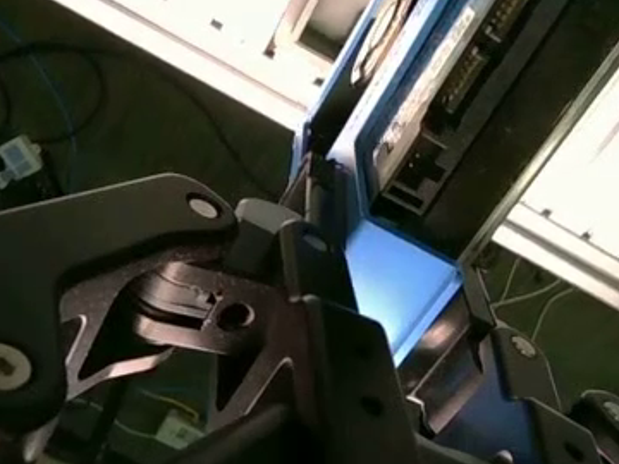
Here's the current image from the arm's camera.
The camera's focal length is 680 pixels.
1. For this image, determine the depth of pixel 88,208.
~9.7 centimetres.
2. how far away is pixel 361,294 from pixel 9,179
~139.0 centimetres.
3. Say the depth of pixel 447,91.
~12.9 centimetres.
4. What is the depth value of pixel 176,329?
~10.7 centimetres.
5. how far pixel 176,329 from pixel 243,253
~1.7 centimetres.
